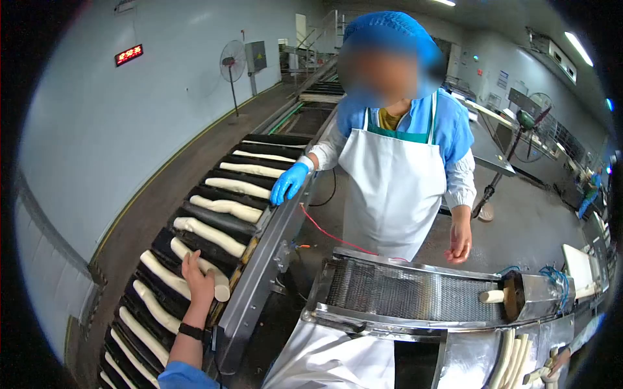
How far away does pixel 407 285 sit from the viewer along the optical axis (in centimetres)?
55.1

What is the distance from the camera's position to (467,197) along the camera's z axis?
489 millimetres

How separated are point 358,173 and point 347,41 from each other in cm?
39.8

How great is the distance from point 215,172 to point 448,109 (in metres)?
0.902

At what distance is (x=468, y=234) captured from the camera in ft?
1.425

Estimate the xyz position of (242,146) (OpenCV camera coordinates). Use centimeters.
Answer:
(-38.0, -27.8, 91.6)

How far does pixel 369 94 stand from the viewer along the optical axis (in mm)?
490

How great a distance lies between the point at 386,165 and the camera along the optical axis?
0.524 meters

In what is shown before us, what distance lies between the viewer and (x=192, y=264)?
1.328ft

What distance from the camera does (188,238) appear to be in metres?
0.559

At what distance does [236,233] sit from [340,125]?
0.488 metres

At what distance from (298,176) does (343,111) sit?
261 mm

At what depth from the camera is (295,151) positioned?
2.915 ft

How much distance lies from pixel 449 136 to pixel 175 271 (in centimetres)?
84.2

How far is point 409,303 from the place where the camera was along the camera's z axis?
1.673 ft

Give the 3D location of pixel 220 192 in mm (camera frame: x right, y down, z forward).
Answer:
(-368, -37, 685)

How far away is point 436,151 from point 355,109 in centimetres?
26.9

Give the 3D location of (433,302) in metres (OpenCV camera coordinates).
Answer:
(0.363, 0.319, 0.501)
